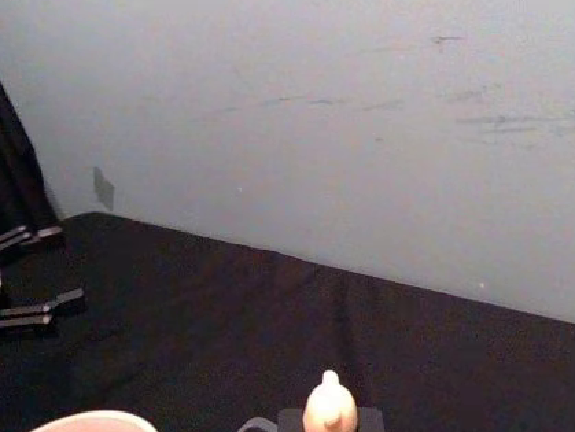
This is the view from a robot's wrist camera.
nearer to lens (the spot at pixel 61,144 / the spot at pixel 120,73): The spot at pixel 120,73
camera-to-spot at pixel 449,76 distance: 39.9 cm
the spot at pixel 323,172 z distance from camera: 52.8 cm
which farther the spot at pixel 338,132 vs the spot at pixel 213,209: The spot at pixel 213,209
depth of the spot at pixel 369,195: 50.1 cm
